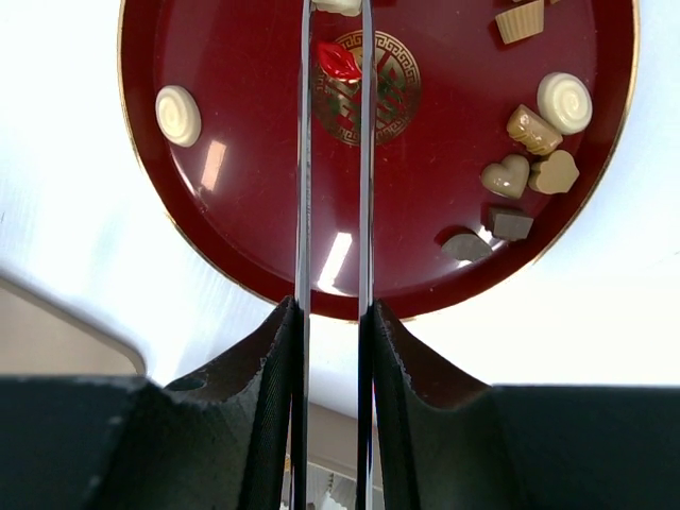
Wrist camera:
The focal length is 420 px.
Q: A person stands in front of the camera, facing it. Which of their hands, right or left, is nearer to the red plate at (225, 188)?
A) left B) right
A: B
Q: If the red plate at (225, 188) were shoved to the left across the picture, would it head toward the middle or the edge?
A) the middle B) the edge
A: B
